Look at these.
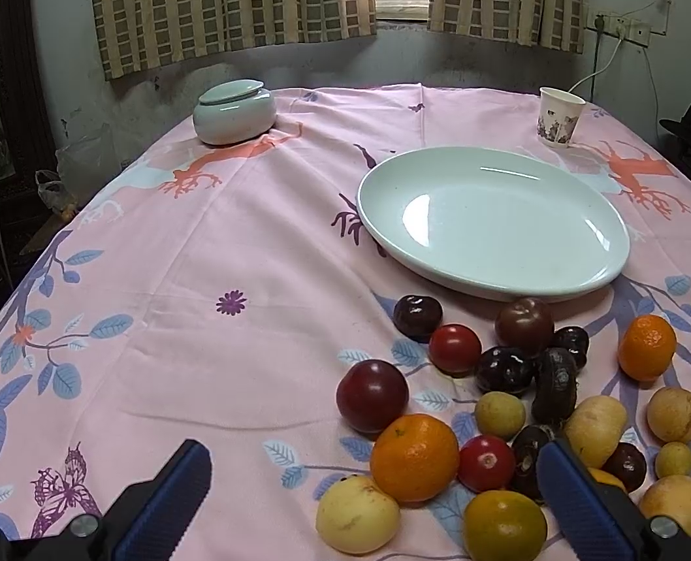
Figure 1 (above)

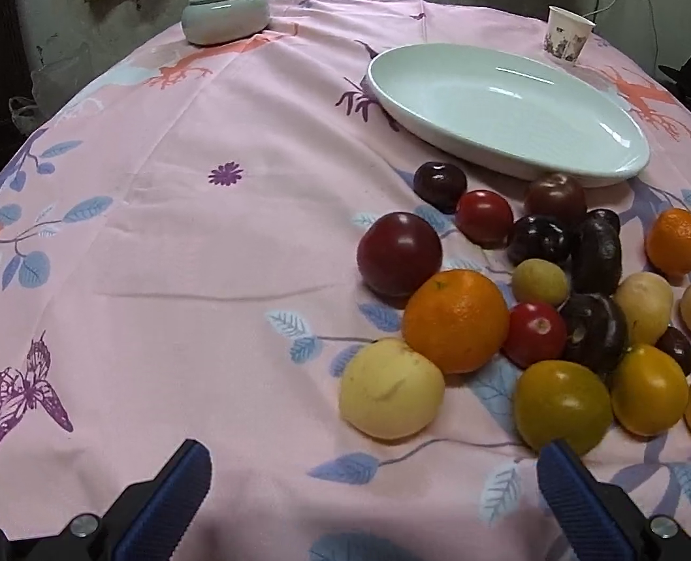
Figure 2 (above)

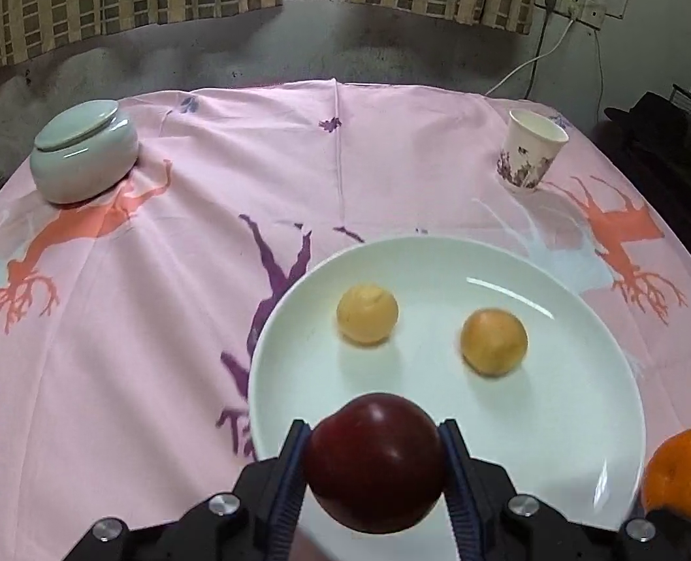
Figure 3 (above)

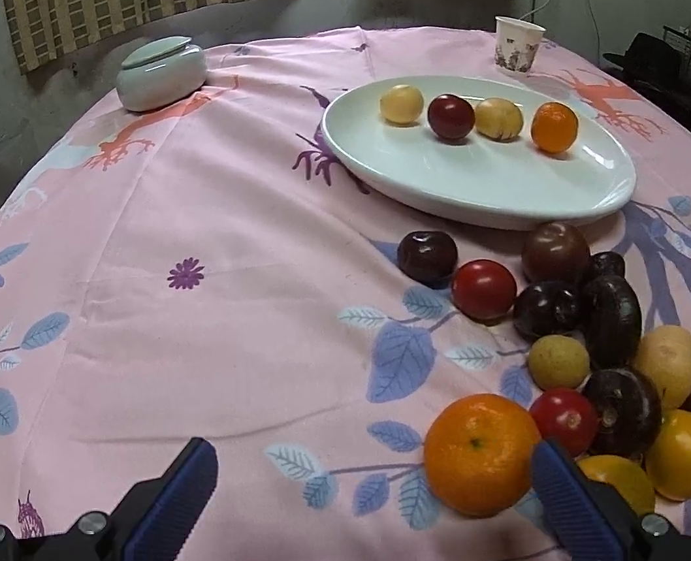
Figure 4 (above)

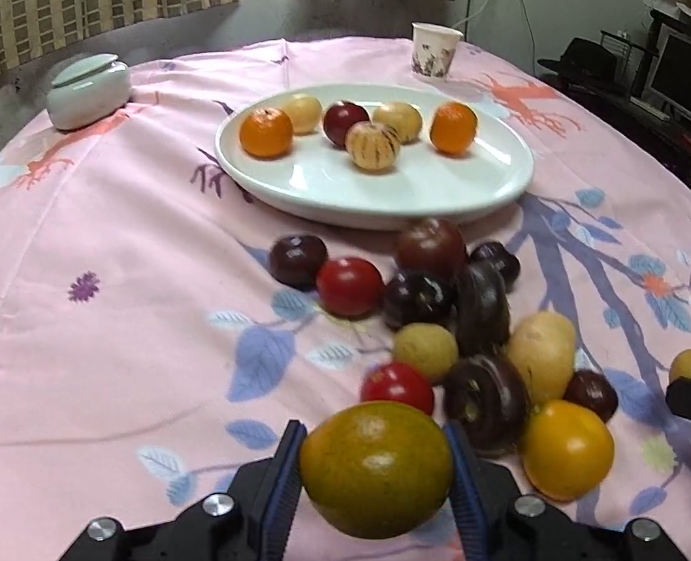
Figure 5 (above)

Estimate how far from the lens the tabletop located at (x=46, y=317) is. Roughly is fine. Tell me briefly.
Depth: 204 millimeters.

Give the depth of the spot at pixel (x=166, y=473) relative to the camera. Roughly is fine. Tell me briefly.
Depth: 142 millimeters.

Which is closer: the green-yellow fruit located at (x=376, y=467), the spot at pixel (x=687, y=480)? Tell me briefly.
Looks like the green-yellow fruit located at (x=376, y=467).

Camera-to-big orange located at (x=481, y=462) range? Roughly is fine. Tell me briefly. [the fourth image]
The depth is 117 millimeters.

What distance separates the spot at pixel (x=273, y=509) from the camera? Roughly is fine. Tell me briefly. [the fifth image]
About 72 millimeters from the camera.

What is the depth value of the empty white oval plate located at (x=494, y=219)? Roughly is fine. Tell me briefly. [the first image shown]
367 millimeters or so.

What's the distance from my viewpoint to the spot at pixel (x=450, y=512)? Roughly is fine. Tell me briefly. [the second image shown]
Its depth is about 116 millimeters.

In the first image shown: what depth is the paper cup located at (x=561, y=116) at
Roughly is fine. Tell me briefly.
The paper cup located at (x=561, y=116) sits about 493 millimeters away.

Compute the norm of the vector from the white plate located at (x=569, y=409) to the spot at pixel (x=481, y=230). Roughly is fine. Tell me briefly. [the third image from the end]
approx 192 millimeters

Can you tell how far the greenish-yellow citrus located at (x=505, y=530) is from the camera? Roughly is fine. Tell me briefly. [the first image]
Roughly 137 millimeters.

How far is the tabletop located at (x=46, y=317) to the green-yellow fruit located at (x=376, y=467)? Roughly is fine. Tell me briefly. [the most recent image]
Close to 233 millimeters.

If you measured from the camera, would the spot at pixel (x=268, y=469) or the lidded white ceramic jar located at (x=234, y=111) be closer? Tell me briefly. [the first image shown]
Closer: the spot at pixel (x=268, y=469)

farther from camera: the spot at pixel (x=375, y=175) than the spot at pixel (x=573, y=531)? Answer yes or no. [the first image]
Yes

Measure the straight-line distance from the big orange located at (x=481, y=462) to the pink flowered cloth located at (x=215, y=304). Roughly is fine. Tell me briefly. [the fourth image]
Just about 161 millimeters.

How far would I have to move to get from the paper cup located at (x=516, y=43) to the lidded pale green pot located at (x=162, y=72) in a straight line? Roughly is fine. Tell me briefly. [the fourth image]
Roughly 477 millimeters in a straight line.

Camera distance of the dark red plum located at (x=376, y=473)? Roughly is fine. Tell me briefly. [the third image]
It's about 91 millimeters away.

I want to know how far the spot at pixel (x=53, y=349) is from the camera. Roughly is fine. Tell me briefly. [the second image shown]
Roughly 171 millimeters.

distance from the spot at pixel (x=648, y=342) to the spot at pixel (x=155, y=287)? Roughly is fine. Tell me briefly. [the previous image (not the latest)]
Straight line: 271 millimeters.

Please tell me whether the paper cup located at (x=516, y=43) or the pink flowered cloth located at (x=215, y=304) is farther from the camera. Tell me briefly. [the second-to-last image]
The paper cup, it's more distant.

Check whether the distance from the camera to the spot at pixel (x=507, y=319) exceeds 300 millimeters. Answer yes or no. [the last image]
No

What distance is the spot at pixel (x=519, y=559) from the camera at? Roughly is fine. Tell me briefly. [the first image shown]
Maybe 131 millimeters.

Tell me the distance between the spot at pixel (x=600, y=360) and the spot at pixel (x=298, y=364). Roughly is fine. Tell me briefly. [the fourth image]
I'd say 142 millimeters.

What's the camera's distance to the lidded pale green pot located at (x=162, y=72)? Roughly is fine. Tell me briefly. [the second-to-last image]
Around 454 millimeters.

